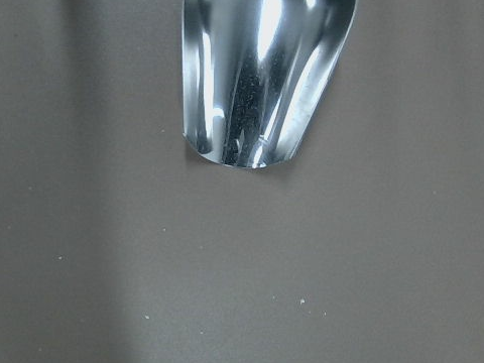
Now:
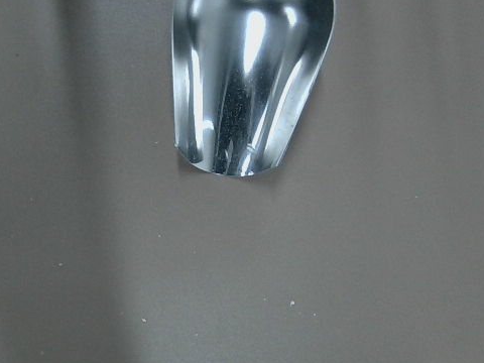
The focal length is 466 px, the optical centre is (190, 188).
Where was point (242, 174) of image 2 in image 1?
[253, 166]
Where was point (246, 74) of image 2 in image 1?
[260, 59]
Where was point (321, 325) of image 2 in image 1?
[331, 324]
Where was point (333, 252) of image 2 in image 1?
[346, 249]
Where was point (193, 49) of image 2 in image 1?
[204, 33]
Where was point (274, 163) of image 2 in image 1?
[288, 155]
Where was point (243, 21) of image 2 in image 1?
[258, 3]
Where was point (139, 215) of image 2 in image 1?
[143, 207]
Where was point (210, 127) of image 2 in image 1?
[220, 115]
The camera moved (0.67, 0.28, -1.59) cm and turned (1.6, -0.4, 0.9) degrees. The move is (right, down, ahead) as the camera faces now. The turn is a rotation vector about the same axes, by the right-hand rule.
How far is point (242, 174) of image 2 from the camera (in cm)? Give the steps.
In image 1: (253, 166)
Lens distortion: small
Without the rotation = (253, 166) rotated by (-1.6, 0.4, -0.9) degrees = (256, 178)
Shift in x = 256 - 242 = 14 px
Pixels from centre = 256 - 190 = 66 px
Depth = (focal length · move right - pixels from centre · move ahead) / shift = (466 · 0.67 - 66 · (-1.59)) / 14 = (312.22 - (-104.94)) / 14 = 417.16 / 14 = 29.8 cm
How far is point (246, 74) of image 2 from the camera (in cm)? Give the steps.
In image 1: (260, 59)
Lens distortion: small
Without the rotation = (260, 59) rotated by (-1.6, 0.4, -0.9) degrees = (261, 72)
Shift in x = 261 - 246 = 15 px
Pixels from centre = 261 - 190 = 71 px
Depth = (focal length · move right - pixels from centre · move ahead) / shift = (466 · 0.67 - 71 · (-1.59)) / 15 = (312.22 - (-112.89)) / 15 = 425.11 / 15 = 28.3 cm
